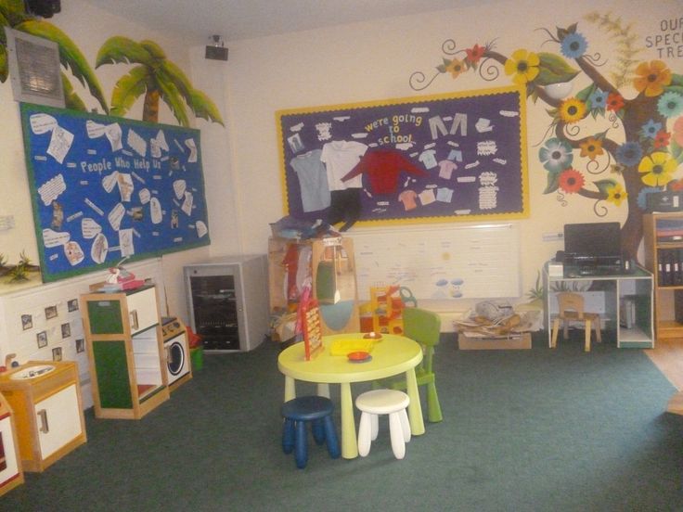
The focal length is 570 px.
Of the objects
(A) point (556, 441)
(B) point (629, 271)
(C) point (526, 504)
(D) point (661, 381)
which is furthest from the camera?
(B) point (629, 271)

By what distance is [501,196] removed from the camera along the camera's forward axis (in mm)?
5324

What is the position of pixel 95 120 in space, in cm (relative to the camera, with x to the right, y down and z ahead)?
(-186, -103, 431)

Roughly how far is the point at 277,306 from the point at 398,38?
9.19 feet

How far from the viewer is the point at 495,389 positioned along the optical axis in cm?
400

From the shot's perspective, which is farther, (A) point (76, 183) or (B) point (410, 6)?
(B) point (410, 6)

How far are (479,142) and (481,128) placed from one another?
0.13 meters

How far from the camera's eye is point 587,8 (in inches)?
197

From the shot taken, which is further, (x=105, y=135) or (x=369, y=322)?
(x=369, y=322)

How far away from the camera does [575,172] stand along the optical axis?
5.18 meters

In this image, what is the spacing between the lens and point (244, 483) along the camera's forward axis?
9.55 feet

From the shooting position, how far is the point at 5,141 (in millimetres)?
3568

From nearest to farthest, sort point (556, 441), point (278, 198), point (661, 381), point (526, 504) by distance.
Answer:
point (526, 504) < point (556, 441) < point (661, 381) < point (278, 198)

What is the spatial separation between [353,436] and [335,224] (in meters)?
2.88

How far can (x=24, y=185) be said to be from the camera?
3695 mm

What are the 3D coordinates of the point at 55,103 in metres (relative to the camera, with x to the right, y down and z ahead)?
(-1.98, -1.06, 3.95)

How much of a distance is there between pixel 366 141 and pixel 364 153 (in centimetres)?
12

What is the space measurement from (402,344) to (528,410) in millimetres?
935

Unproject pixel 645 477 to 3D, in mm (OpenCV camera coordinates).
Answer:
(1457, 1061, 2736)

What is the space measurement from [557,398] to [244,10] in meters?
3.93

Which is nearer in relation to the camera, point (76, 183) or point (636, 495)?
point (636, 495)

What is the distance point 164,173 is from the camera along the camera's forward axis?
5.22 m

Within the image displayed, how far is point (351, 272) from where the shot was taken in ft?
17.3
